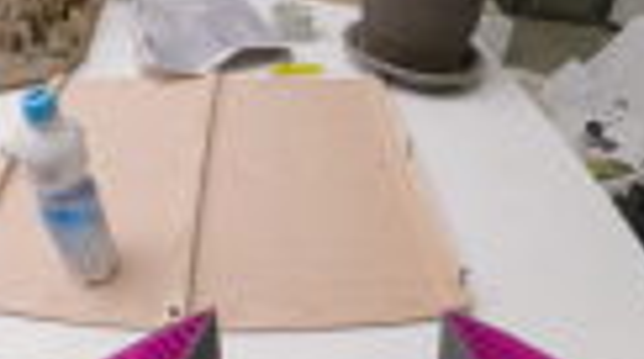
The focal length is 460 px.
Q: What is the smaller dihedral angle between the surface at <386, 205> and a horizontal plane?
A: Roughly 2°
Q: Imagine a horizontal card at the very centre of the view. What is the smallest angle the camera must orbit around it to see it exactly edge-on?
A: Roughly 42°
